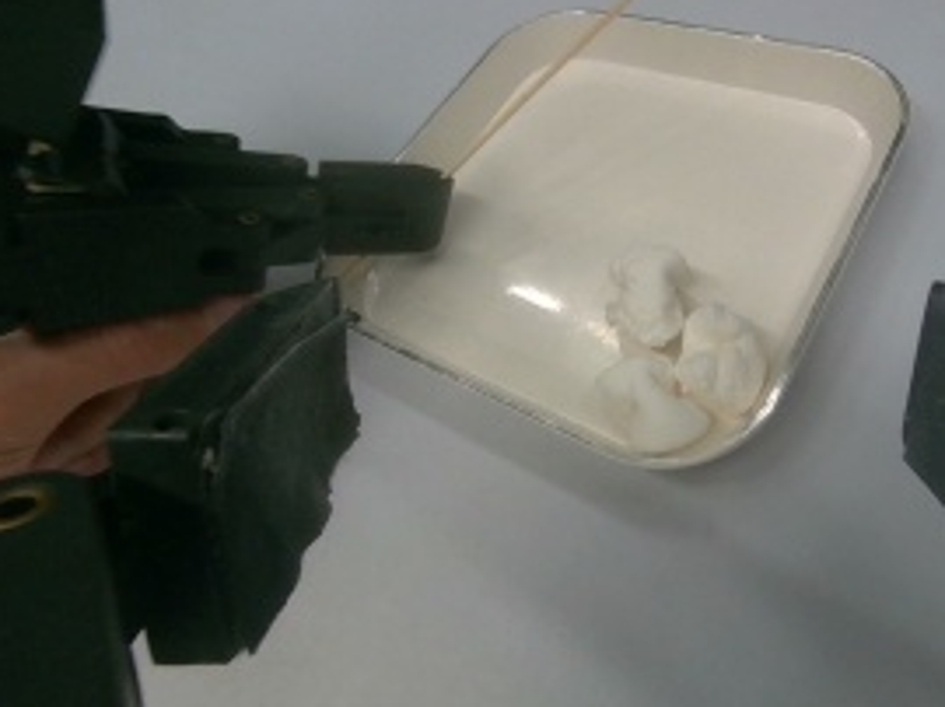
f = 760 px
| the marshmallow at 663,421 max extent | 26 mm |
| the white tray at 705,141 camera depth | 257 mm |
